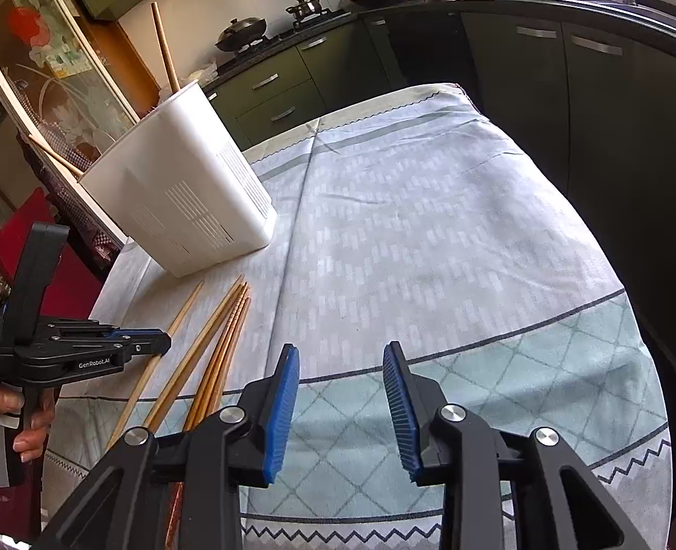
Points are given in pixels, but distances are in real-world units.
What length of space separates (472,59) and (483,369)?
1.049 m

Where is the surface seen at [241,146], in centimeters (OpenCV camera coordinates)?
(-54.9, -73.4, 166.9)

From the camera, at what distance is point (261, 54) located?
1.350 metres

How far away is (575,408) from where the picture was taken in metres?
0.113

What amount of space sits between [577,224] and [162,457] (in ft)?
0.822

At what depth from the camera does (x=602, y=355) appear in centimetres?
11.9

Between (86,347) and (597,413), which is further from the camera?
(86,347)

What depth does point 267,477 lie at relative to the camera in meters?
0.061

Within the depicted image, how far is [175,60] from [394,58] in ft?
4.716

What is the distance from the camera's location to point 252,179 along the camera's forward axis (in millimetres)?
277

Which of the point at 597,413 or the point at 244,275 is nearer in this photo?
the point at 597,413

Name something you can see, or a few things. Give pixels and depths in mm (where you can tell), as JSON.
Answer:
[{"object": "holder", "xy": [184, 204], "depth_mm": 247}, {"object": "pale patterned cloth", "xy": [418, 225], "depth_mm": 231}, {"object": "glass cabinet", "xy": [43, 69]}]

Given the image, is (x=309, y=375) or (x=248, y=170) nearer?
(x=309, y=375)

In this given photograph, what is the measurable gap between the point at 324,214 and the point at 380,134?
14.0cm

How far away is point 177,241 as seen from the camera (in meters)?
0.282

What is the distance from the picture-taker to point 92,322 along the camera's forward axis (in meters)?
0.229

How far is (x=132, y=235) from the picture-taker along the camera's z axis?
273 mm

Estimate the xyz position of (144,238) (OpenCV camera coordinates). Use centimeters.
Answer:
(-19.2, -3.7, 27.6)
